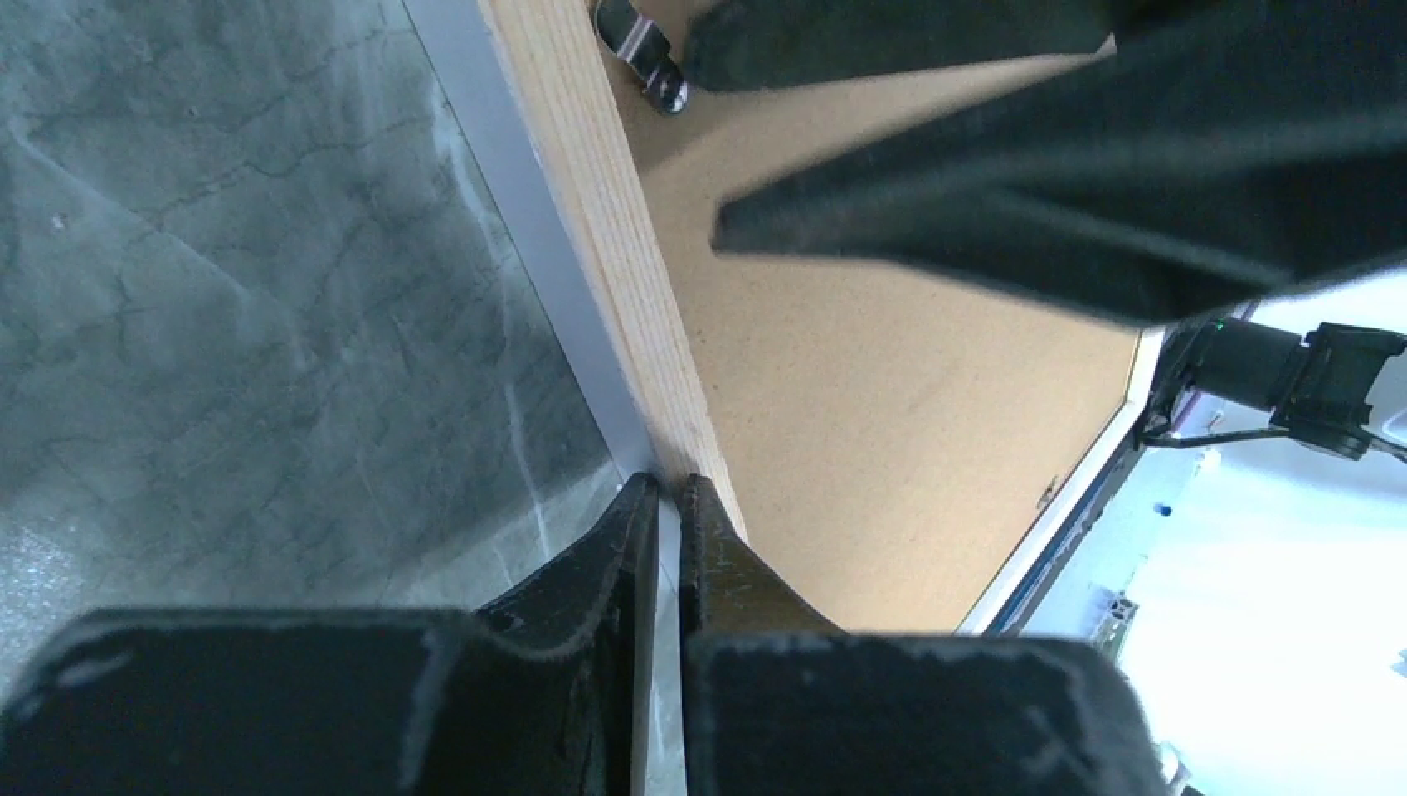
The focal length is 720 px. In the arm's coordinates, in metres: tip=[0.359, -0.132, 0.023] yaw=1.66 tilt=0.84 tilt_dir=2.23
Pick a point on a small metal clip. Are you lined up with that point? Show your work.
Small metal clip: at (637, 42)
Spot straight below the gripper: (629, 459)
Offset right in the image ≈ -0.001 m
Offset up in the image ≈ 0.083 m
Image right, in the arm's axes = (cos(yaw), sin(yaw)) = (cos(1.66), sin(1.66)) = (-0.089, 0.996)
Image up, in the arm's axes = (-sin(yaw), cos(yaw)) = (-0.996, -0.089)
Move = offset right * image right + offset up * image up = -0.001 * (-0.089, 0.996) + 0.083 * (-0.996, -0.089) = (-0.083, -0.008) m
Target = tip + move = (0.359, -0.132) + (-0.083, -0.008) = (0.276, -0.140) m
Distance to move = sqrt((-0.083)^2 + (-0.008)^2) = 0.083 m
Lined up (within 0.02 m)? 0.083 >= 0.02, so no
